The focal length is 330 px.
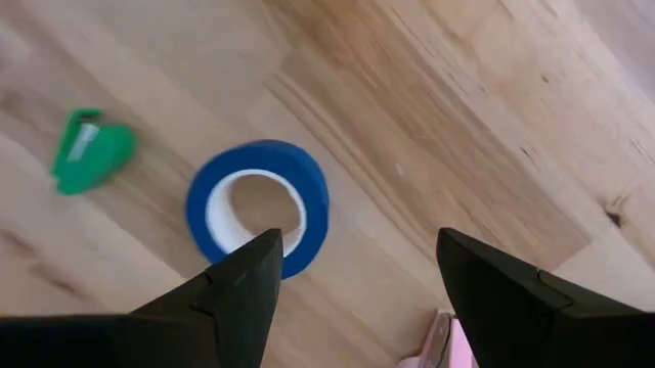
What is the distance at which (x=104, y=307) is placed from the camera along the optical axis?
187 mm

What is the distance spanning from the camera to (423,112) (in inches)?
6.04

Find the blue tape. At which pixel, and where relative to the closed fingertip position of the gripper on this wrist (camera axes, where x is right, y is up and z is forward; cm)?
(258, 208), offset (-4.9, 0.6, 5.9)

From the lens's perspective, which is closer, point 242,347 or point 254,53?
point 242,347

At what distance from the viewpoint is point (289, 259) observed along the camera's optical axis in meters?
0.144

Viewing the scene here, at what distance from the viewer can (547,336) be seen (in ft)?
0.198

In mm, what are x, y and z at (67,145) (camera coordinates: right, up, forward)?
(-119, 17, 145)

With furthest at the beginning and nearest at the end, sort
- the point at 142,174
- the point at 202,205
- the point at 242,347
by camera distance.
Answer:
the point at 142,174 > the point at 202,205 > the point at 242,347

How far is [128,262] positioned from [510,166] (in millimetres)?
204

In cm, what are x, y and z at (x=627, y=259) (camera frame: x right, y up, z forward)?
(15.0, -3.9, 16.8)

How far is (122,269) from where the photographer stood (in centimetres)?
18.0

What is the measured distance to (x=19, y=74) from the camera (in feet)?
0.509

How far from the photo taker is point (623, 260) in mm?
168

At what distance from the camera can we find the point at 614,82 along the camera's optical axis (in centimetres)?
14.7

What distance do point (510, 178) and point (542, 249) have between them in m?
0.043

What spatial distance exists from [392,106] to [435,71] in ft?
0.080

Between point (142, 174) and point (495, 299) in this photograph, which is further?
point (142, 174)
